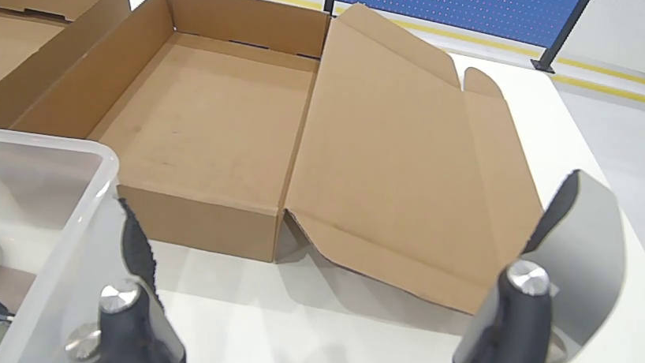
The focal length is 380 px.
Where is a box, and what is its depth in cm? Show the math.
Location: (236, 119)
Edges: (62, 76), (535, 186)
Size in the image = sqrt((535 - 62)^2 + (186 - 76)^2) = 486 px
Real size ≈ 48.4 cm
Depth = focal length * real size / size in the image = 380 * 48.4 / 486 = 37.8 cm
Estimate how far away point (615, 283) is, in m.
0.09
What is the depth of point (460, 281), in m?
0.29
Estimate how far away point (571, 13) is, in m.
2.20
